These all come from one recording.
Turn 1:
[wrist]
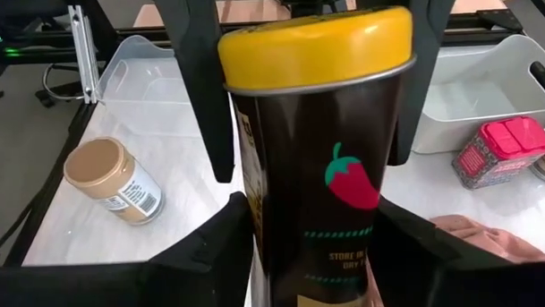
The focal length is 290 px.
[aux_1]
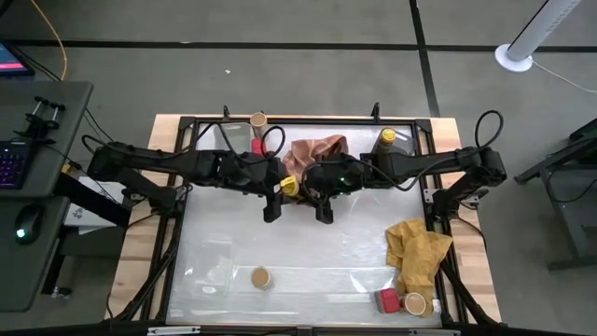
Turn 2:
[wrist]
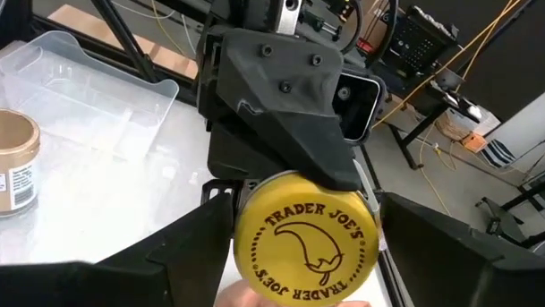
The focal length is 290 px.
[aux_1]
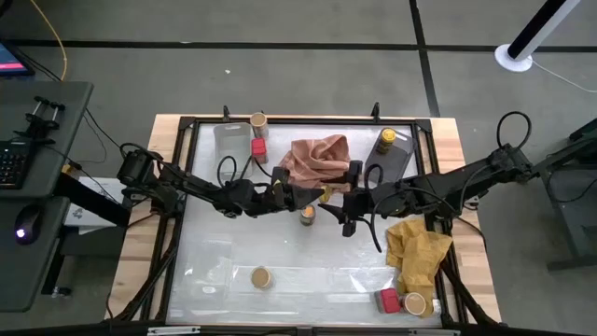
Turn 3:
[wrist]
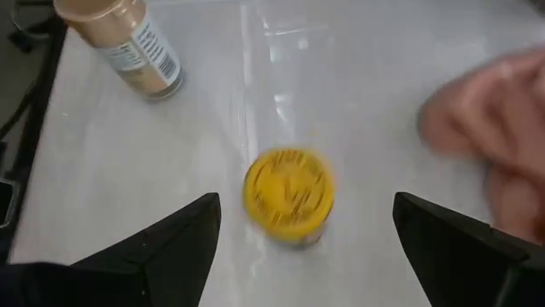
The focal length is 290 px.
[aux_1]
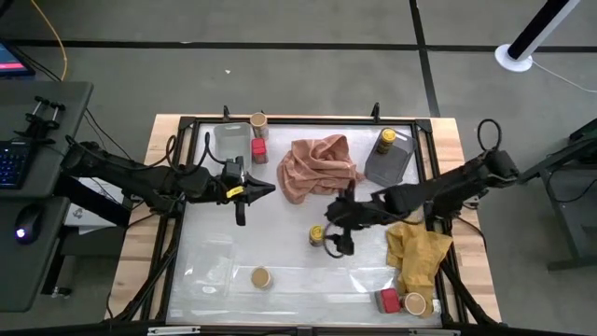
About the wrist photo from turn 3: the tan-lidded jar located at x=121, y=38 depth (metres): 0.23
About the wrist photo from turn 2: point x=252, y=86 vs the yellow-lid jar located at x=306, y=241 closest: yellow-lid jar located at x=306, y=241
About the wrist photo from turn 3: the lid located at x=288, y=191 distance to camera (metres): 0.15
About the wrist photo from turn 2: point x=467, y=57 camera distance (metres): 2.92
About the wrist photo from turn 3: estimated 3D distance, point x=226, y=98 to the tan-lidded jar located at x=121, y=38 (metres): 0.11
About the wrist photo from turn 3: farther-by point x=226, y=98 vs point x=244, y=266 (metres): 0.07
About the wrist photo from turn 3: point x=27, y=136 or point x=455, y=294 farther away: point x=27, y=136
